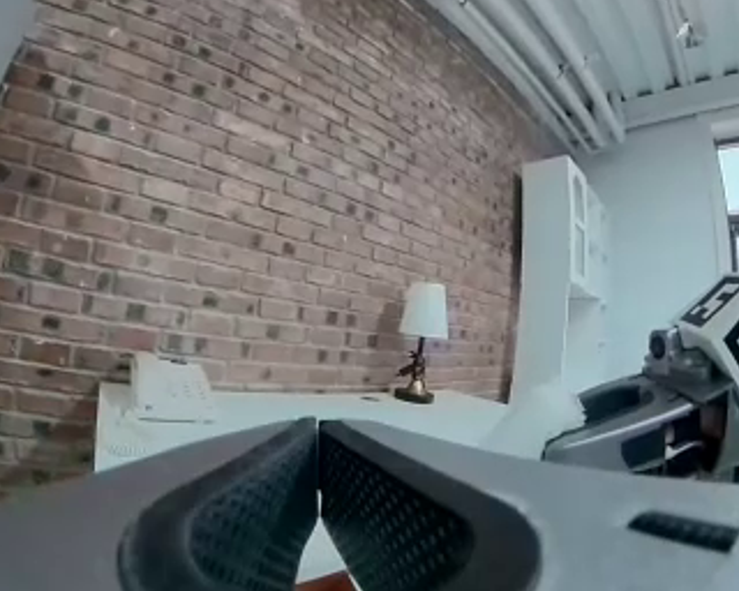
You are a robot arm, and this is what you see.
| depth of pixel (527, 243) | 176 centimetres. |
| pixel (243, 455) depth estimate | 8 centimetres. |
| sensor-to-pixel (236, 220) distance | 83 centimetres. |
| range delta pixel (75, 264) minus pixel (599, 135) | -176 centimetres. |
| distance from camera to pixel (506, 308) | 181 centimetres. |
